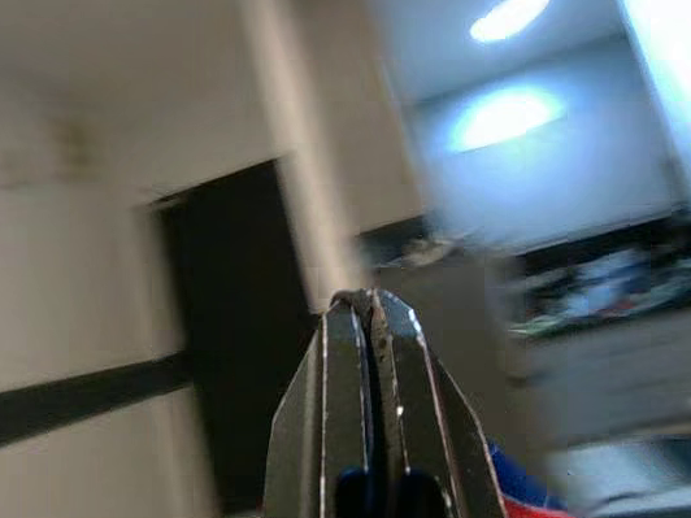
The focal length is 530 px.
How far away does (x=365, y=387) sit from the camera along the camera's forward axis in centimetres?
7.7

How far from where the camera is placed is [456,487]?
6.7 centimetres

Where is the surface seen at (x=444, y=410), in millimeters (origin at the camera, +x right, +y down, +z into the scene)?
(14, 21, 76)

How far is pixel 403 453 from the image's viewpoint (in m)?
0.07

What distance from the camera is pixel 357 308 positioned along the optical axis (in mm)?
99

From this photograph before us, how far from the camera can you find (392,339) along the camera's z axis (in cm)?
8.5

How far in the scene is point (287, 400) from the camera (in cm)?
8.4

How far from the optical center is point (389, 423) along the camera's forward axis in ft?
0.23

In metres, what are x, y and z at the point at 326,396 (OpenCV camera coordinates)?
(-0.003, 0.020, 0.076)

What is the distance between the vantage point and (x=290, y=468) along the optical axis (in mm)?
73

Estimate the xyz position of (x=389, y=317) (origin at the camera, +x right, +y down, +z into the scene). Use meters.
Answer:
(0.007, 0.010, 0.092)

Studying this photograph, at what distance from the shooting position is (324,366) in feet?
0.27
